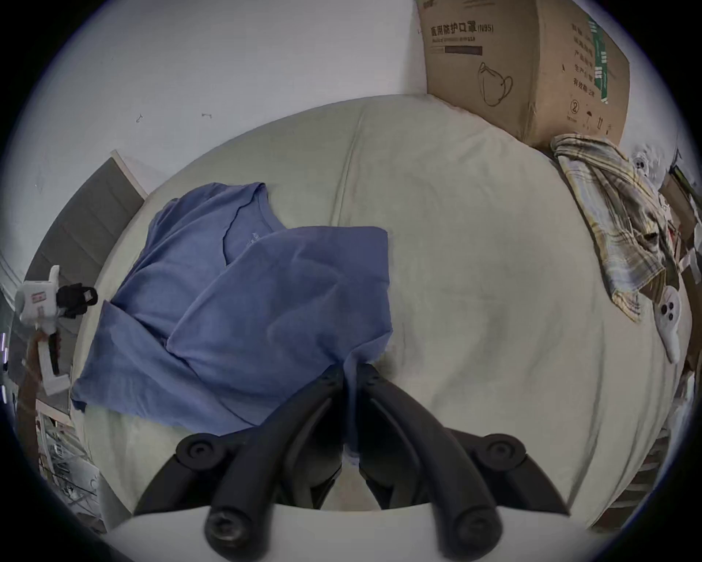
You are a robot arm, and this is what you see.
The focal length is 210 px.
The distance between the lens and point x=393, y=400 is 2.9in.
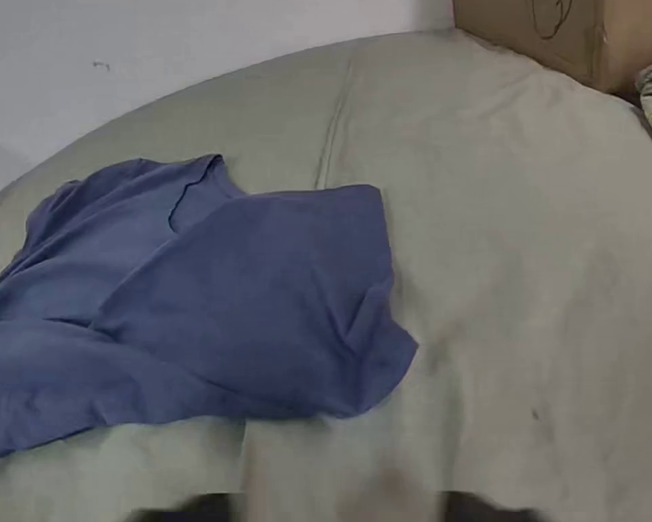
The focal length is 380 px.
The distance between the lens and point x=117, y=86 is 35.6in.
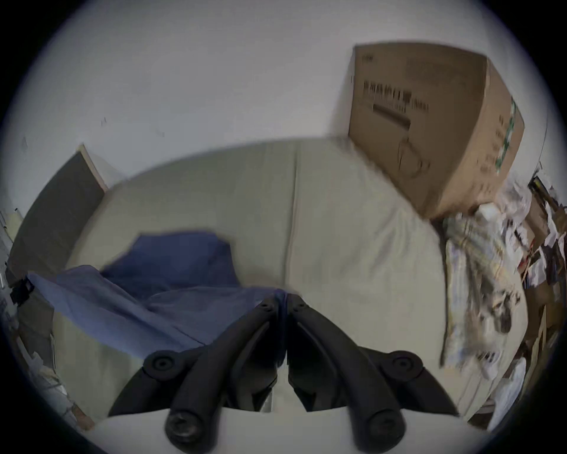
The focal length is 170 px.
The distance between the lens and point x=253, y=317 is 3.1in.
